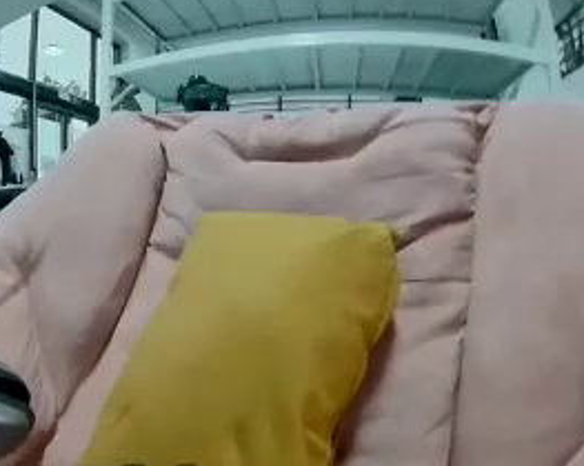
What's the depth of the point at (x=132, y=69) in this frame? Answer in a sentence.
Seen from the camera, the point at (x=132, y=69) lies at a depth of 1.46 metres.
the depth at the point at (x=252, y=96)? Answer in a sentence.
The estimated depth of the point at (x=252, y=96) from the camera is 2.03 metres.
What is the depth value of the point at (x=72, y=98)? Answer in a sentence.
The distance between the lens and the point at (x=72, y=98) is 4.67 metres.
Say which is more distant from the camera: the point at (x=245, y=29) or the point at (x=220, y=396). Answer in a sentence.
In terms of distance to the camera, between the point at (x=245, y=29) and the point at (x=220, y=396) the larger belongs to the point at (x=245, y=29).
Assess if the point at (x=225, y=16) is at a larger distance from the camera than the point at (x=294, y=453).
Yes.
